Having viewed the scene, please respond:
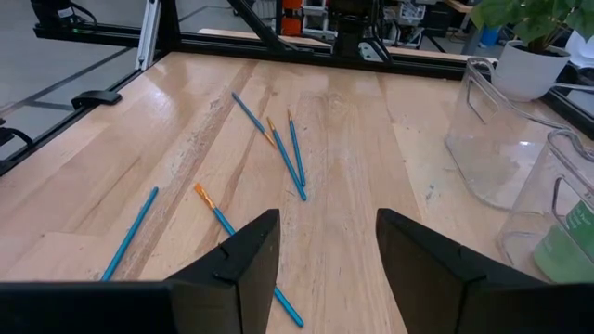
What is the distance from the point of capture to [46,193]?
0.285m

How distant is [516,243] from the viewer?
0.893 feet

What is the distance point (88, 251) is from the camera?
0.239 metres

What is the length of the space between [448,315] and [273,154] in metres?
0.308

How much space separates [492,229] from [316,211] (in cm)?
17.2

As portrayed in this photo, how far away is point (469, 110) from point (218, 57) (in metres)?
0.472

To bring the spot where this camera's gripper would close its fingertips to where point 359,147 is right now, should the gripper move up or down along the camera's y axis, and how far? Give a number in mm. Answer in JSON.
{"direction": "up", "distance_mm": 47}

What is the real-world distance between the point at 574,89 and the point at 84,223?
30.62 inches

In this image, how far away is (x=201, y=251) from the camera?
9.73 inches

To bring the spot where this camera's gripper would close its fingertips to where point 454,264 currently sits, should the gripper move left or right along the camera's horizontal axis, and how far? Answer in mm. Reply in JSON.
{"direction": "right", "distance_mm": 23}

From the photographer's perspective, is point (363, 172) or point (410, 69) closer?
point (363, 172)

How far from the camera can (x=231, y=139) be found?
1.246ft

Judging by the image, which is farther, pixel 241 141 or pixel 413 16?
pixel 413 16

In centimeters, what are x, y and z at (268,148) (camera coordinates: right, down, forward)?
(-3.8, -2.5, 36.9)

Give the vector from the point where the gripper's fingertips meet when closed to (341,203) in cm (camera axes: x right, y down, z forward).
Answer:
(3.2, 1.6, 19.4)

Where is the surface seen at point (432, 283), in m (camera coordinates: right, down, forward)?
(0.031, 0.027, 0.069)

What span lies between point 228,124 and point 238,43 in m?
0.305

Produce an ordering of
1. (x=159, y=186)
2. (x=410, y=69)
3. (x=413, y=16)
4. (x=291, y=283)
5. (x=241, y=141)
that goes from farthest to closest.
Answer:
(x=413, y=16), (x=410, y=69), (x=241, y=141), (x=159, y=186), (x=291, y=283)

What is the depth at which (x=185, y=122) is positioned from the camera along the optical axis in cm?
40.6

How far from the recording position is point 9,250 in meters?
0.234

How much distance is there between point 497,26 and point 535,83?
0.408ft

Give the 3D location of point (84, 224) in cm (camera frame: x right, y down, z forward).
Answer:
(-18.8, 4.8, 26.0)

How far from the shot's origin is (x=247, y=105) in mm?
455

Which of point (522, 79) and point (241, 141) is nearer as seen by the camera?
point (241, 141)

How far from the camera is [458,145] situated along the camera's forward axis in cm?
38.2

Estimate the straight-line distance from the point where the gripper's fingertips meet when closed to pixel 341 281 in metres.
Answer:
0.146

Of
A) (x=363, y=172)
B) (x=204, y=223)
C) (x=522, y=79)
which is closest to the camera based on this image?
(x=204, y=223)
